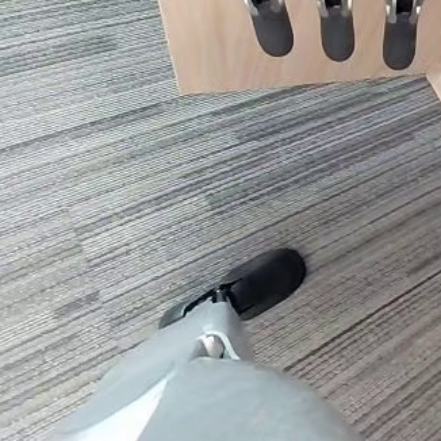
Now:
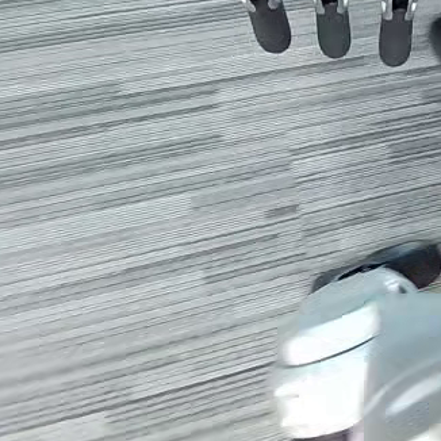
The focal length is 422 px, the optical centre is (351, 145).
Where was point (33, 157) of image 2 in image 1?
out of view
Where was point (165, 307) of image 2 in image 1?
out of view
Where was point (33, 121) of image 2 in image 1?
out of view
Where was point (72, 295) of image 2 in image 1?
out of view
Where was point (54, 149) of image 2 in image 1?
out of view
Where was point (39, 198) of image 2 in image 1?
out of view
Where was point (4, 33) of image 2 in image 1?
out of view
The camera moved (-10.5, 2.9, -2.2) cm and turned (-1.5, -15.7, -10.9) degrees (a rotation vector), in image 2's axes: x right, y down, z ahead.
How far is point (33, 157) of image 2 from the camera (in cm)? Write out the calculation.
Same point in image 1: out of view, so can't triangulate
Depth by eye ~ 58.7 cm
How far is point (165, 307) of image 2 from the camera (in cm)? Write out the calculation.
Same point in image 1: out of view, so can't triangulate
Depth by eye ~ 54.9 cm
